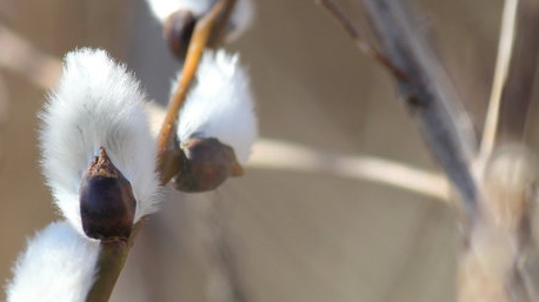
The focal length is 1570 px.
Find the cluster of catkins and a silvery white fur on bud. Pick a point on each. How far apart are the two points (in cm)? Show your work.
Cluster of catkins: pixel (127, 154), depth ≈ 12.6 cm
Silvery white fur on bud: pixel (97, 132), depth ≈ 12.6 cm
Offset in the image plane ≈ 0.3 cm
Depth offset = 12.6 - 12.6 = 0.0 cm
Distance = √(offset in the image plane² + depth offset²) = √(0.3² + 0.0²) = 0.3 cm
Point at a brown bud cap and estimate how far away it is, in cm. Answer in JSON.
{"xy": [106, 201], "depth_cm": 12.4}
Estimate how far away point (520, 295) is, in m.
0.154
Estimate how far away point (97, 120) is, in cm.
12.5
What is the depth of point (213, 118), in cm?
13.9
